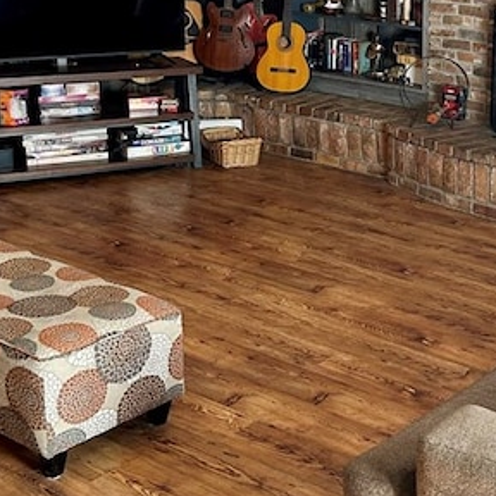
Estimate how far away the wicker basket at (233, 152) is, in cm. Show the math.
Opposite edges: (204, 147), (262, 144)
True size ≈ 33.0 cm
Size in pixels = √((262 - 204)² + (147 - 144)²) = 58 px
Focal length ≈ 1140 px
Depth = focal length × true size / size in pixels = 1140 × 33.0 / 58 = 648.6 cm
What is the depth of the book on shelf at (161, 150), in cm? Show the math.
Opposite edges: (126, 152), (190, 146)
True size ≈ 36.2 cm
Size in pixels = √((190 - 126)² + (152 - 146)²) = 64 px
Depth = focal length × true size / size in pixels = 1140 × 36.2 / 64 = 644.8 cm
